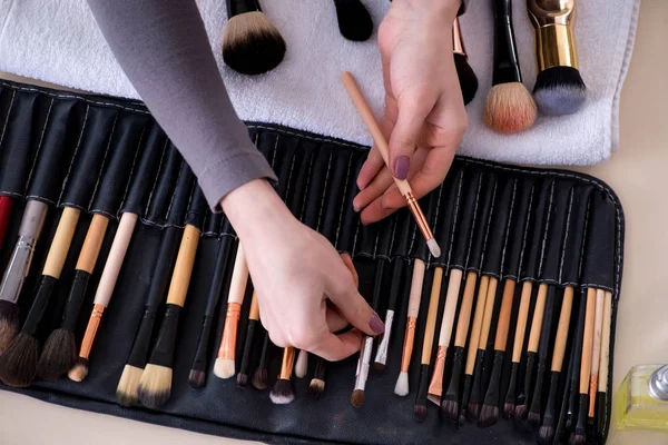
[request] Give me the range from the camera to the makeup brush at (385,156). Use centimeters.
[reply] 78.8 centimeters
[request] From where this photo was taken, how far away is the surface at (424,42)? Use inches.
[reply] 30.3 inches
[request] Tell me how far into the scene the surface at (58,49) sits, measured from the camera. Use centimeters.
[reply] 85.4 centimeters
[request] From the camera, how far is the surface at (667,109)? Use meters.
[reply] 0.869 meters
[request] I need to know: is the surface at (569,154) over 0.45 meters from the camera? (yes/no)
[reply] yes
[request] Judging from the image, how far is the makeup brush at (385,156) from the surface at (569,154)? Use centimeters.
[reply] 15.5 centimeters
